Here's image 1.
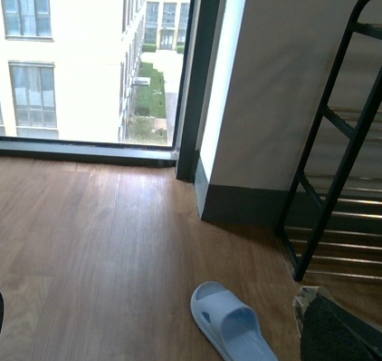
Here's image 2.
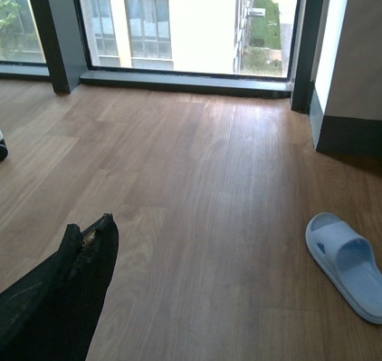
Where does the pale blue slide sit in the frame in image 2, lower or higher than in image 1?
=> higher
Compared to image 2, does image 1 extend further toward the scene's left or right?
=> right
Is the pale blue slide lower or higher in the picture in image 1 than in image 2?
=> lower
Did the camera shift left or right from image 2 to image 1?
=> right
